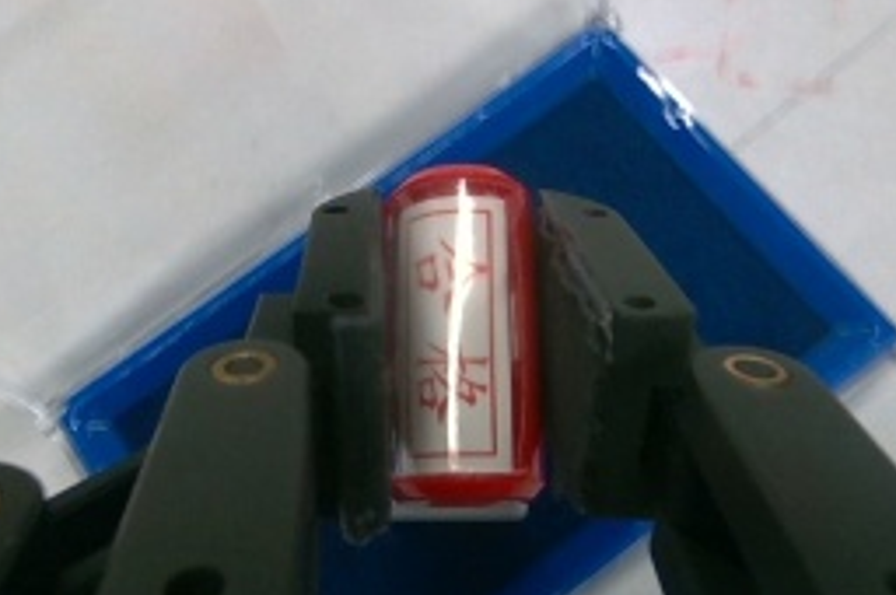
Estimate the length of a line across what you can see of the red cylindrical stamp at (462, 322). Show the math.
True size: about 4.3 cm
Edge pixels: (458, 165), (468, 505)
Apparent size = sqrt((468 - 458)^2 + (505 - 165)^2) = 340 px
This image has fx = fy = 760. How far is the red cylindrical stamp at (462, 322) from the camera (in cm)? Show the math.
Distance = focal length * true size / apparent size = 760 * 4.3 / 340 = 9.6 cm
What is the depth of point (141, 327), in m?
0.165
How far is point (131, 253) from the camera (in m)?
0.169
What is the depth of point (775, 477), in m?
0.065
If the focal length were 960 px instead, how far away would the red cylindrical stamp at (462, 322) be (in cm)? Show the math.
Distance = focal length * true size / apparent size = 960 * 4.3 / 340 = 12.1 cm
